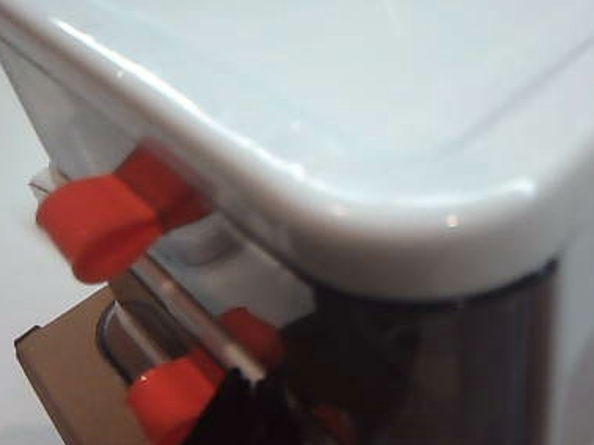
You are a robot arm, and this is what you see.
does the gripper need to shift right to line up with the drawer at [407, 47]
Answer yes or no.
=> yes
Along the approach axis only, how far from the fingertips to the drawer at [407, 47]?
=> Roughly 1.7 cm.
